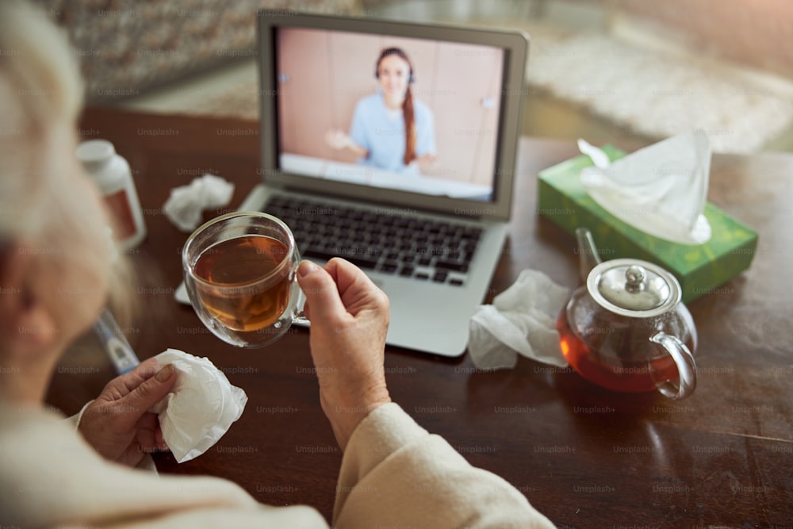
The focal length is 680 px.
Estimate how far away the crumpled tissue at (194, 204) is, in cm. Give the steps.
Edges: (168, 220), (224, 179)
Physical size ~ 12.1 cm
Size in the image = sqrt((224 - 168)**2 + (220 - 179)**2) = 69 px
Depth = focal length * physical size / size in the image = 680 * 12.1 / 69 = 119.2 cm
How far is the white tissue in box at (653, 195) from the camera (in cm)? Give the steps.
Edges: (580, 181), (708, 181)
Physical size ~ 19.3 cm
Size in the image = 708 - 580 = 128 px
Depth = focal length * physical size / size in the image = 680 * 19.3 / 128 = 102.5 cm
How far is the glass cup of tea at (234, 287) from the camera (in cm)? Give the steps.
Edges: (242, 211), (242, 348)
Physical size ~ 14.7 cm
Size in the image = 348 - 211 = 137 px
Depth = focal length * physical size / size in the image = 680 * 14.7 / 137 = 73.0 cm
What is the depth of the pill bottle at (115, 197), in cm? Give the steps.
Edges: (92, 139), (141, 242)
Physical size ~ 17.6 cm
Size in the image = sqrt((141 - 92)**2 + (242 - 139)**2) = 114 px
Depth = focal length * physical size / size in the image = 680 * 17.6 / 114 = 105.0 cm
